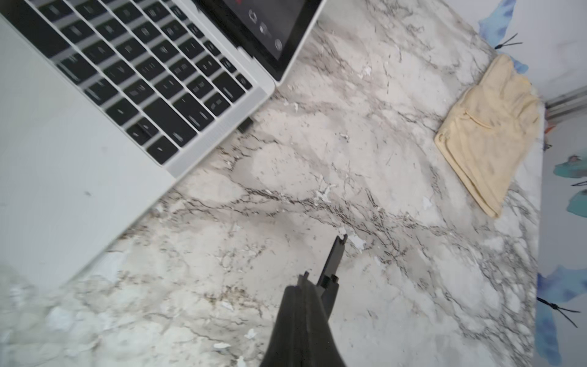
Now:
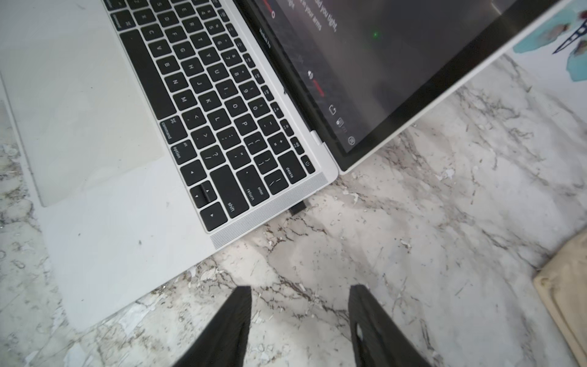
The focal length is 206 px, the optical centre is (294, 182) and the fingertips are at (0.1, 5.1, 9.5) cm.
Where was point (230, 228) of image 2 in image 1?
[184, 156]
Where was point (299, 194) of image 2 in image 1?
[242, 111]
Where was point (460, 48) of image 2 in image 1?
out of view
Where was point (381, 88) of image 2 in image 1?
out of view
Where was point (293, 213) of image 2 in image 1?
[243, 132]
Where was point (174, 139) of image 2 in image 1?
[84, 80]
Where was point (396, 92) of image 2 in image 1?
out of view
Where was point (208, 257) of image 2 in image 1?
[169, 190]
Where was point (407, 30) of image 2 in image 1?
out of view
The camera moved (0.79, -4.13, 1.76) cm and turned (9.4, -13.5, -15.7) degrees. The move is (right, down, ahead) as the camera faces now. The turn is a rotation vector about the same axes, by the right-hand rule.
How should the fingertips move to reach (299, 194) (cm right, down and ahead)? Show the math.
Match in image 1: (242, 111)
Lens distortion: small, but non-square pixels can throw off triangulation
Estimated depth ~ 17.4 cm
Right of the camera = (x - centre x) * depth / focal length = (299 - 294) * 17.4 / 206 = 0.4 cm
Down from the camera = (y - centre y) * depth / focal length = (194 - 182) * 17.4 / 206 = 1.0 cm
From the fingertips = (right, down, depth) - fingertips = (0.4, 1.0, 17.4) - (0.1, 5.1, 9.5) = (0.3, -4.1, 7.9) cm
Between the fingers? no
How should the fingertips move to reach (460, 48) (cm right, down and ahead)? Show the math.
Match in image 1: out of view, so can't triangulate
Estimated depth ~ 9.7 cm
Right of the camera ~ 7.9 cm
Down from the camera ~ -5.9 cm
From the fingertips = (right, down, depth) - fingertips = (7.9, -5.9, 9.7) - (0.1, 5.1, 9.5) = (7.8, -11.0, 0.2) cm
Between the fingers? no
